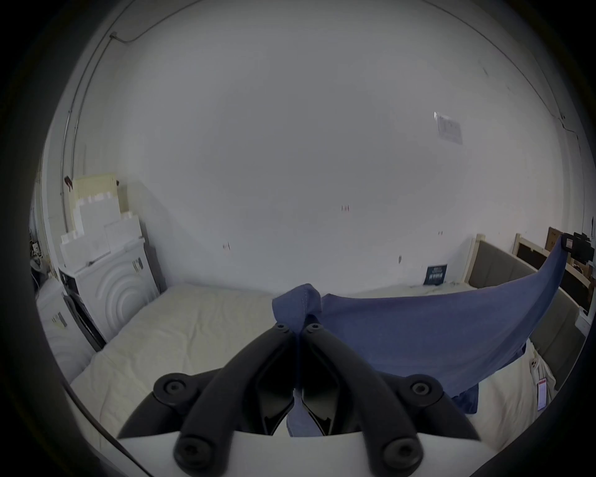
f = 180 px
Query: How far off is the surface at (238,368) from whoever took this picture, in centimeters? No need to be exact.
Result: About 6 centimeters
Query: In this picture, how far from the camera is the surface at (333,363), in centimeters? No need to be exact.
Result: About 6 centimeters
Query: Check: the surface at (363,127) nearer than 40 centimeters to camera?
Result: No
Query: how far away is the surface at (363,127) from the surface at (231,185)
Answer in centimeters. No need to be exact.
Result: About 71 centimeters
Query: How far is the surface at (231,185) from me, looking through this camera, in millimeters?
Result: About 830 millimeters
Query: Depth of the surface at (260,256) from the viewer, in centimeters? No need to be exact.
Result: About 93 centimeters
